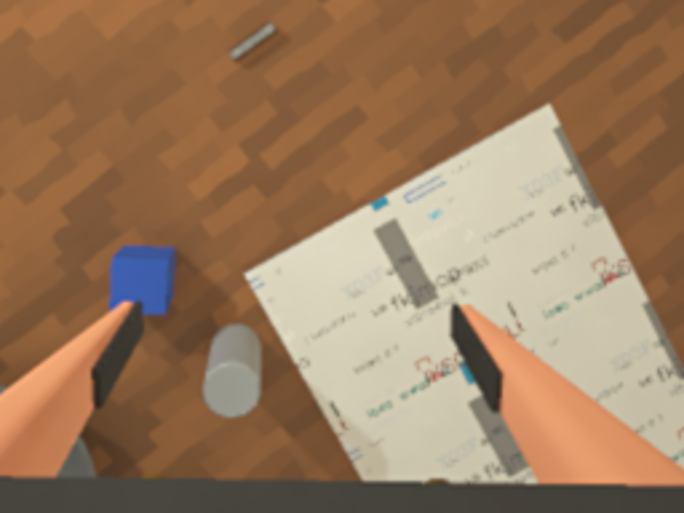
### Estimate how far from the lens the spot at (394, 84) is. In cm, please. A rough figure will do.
34 centimeters

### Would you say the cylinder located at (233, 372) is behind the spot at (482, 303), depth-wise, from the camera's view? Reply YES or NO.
NO

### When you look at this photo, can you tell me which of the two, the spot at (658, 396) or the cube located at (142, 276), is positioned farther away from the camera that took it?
the spot at (658, 396)

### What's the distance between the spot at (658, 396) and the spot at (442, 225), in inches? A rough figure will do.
7 inches

